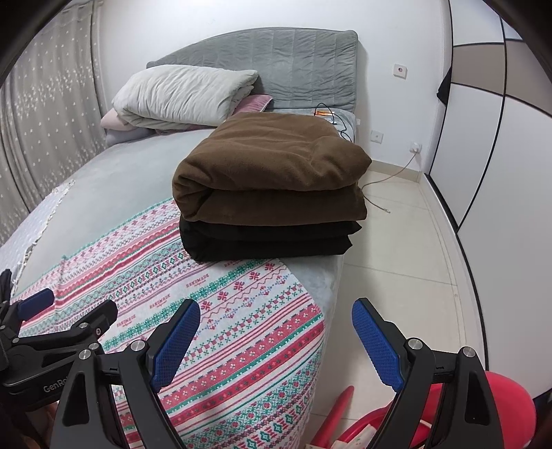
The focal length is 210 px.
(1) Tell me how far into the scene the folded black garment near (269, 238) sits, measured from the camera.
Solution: Its depth is about 309 mm.
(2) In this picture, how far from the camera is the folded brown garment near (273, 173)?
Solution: Close to 245 mm.
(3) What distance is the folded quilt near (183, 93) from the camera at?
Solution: About 875 mm from the camera.
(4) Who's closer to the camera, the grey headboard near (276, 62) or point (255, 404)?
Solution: The nearer one is point (255, 404).
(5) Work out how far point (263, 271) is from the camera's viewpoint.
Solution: About 321 mm.
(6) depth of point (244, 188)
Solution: The camera is 265 mm from point (244, 188).
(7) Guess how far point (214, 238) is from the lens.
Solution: Close to 314 mm.
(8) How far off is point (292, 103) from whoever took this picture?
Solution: About 1123 mm.
